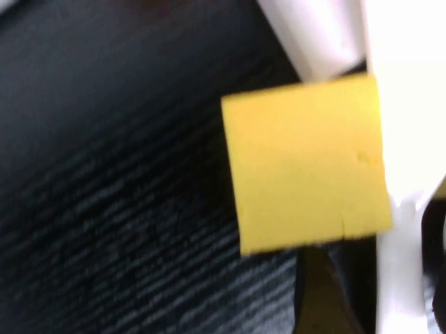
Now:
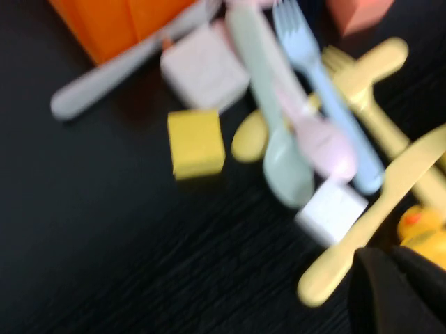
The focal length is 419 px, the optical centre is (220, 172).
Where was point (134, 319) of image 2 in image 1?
out of view
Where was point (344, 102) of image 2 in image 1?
out of view
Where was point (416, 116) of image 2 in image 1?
out of view
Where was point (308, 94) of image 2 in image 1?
out of view
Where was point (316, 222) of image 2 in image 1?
out of view
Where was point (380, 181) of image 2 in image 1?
out of view
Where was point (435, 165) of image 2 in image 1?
out of view
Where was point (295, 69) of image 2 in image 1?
out of view
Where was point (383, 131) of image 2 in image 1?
out of view
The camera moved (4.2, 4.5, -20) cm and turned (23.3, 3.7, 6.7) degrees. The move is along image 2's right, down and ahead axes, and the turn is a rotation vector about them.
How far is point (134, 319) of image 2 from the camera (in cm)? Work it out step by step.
Match in image 1: out of view, so can't triangulate
Estimated depth ≈ 29.8 cm
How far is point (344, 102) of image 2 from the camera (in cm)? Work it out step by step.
Match in image 1: out of view, so can't triangulate
Estimated depth ≈ 35.9 cm
